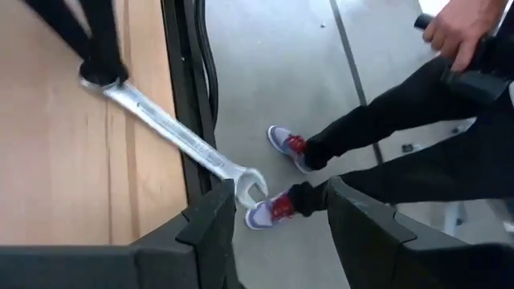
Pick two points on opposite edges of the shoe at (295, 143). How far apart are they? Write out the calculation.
Actual size ≈ 10.0 cm
Opposite edges: (285, 154), (301, 137)
Size in the image = sqrt((301 - 285)^2 + (154 - 137)^2) = 23 px
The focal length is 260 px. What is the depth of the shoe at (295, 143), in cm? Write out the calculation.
Distance = focal length * actual size / size in the image = 260 * 10.0 / 23 = 113.0 cm
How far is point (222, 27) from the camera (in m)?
1.149
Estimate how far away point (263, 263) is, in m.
0.968
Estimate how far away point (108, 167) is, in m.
0.115
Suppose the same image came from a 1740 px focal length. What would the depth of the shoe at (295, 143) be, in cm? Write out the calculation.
Distance = focal length * actual size / size in the image = 1740 * 10.0 / 23 = 756.5 cm
